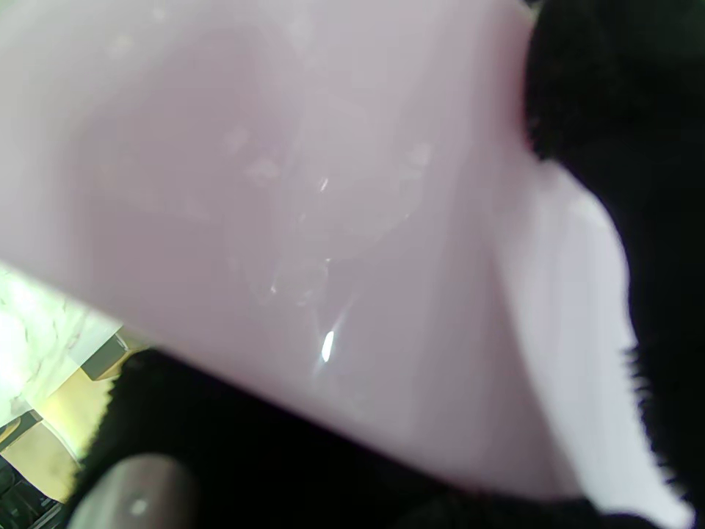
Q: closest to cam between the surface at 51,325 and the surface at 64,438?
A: The surface at 51,325.
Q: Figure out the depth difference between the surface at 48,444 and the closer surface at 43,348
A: 252 mm.
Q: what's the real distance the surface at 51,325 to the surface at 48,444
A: 443 mm.
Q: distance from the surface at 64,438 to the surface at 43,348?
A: 343 mm.
